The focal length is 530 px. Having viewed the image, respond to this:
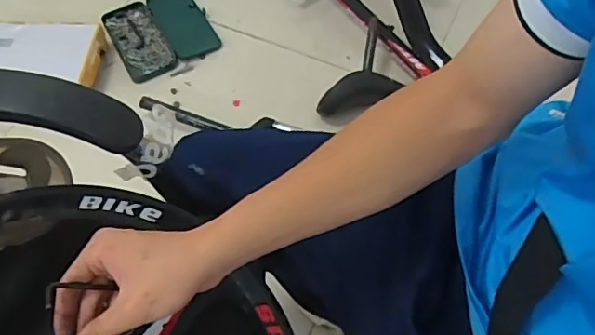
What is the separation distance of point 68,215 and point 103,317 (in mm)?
132

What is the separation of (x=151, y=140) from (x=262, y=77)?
2.640 feet

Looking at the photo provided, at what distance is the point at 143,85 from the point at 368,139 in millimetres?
940

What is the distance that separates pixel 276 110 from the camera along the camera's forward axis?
1220 millimetres

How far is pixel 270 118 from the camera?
3.755ft

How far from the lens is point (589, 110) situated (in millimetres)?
326

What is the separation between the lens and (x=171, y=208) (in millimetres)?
515

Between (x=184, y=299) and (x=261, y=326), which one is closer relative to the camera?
(x=184, y=299)

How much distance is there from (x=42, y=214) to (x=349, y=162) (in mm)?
278

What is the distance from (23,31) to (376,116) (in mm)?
1118

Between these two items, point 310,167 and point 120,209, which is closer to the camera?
point 310,167

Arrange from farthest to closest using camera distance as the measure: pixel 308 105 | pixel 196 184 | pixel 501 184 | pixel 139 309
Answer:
pixel 308 105 → pixel 196 184 → pixel 501 184 → pixel 139 309

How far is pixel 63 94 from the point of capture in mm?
422

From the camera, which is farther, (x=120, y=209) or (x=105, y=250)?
(x=120, y=209)

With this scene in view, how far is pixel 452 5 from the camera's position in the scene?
134.9 cm

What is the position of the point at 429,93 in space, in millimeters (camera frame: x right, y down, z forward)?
(93, -54, 389)

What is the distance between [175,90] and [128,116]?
2.628 ft

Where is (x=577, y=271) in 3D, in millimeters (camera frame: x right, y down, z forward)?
(177, 64, 366)

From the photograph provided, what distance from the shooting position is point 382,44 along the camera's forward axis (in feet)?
4.073

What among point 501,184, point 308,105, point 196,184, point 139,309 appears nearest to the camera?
point 139,309

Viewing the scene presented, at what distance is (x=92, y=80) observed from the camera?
1179 mm

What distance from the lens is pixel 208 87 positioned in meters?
1.232

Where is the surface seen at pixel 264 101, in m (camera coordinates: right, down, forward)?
(-0.081, -0.155, 1.228)
